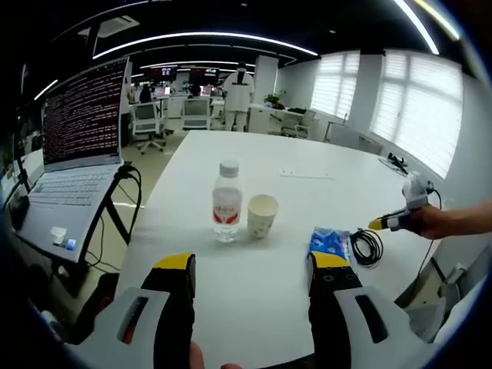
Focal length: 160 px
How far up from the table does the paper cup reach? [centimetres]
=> 8.1 cm
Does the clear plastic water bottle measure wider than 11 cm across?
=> Nope
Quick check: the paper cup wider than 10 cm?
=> Nope
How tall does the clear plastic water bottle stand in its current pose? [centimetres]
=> 17.7 cm
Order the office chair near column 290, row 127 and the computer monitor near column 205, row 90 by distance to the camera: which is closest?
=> The computer monitor
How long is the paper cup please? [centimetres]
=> 9.5 cm
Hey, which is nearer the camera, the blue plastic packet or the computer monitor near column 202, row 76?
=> The blue plastic packet
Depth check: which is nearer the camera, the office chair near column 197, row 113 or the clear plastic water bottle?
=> The clear plastic water bottle
